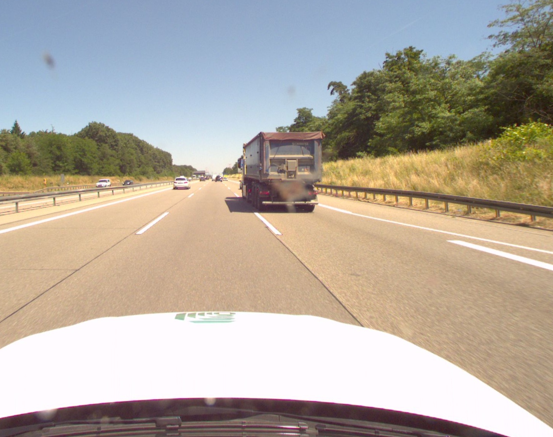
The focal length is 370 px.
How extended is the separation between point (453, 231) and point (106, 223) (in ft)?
32.8

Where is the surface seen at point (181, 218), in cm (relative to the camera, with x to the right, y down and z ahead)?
(-349, 2, 1317)

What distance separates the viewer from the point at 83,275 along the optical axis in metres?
5.41

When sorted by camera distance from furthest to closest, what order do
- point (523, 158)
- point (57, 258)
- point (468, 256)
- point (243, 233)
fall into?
1. point (523, 158)
2. point (243, 233)
3. point (468, 256)
4. point (57, 258)

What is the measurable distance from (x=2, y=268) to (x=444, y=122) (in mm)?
39337

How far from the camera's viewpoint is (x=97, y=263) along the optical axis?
627 cm

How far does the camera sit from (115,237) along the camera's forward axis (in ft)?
29.3

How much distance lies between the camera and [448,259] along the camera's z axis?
7.62 meters

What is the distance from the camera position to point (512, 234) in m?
11.0

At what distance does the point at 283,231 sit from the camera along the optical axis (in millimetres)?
10481

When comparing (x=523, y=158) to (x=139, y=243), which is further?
(x=523, y=158)

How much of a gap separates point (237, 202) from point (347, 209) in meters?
6.73

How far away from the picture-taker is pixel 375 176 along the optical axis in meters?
29.8

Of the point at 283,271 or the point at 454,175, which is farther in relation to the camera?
the point at 454,175

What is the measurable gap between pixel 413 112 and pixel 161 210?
33.1m

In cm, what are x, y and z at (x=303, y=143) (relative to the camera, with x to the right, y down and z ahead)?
(90, -286, 1452)

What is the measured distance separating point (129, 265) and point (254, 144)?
12.5m

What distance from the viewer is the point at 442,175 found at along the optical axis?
21829 millimetres

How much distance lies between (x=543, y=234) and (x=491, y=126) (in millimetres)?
28639

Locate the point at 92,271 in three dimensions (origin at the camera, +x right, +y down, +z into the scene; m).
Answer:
(-2.97, 0.86, 5.69)

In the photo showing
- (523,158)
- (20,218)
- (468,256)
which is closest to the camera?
(468,256)

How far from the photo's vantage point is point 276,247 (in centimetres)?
807

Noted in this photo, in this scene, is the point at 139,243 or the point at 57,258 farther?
the point at 139,243
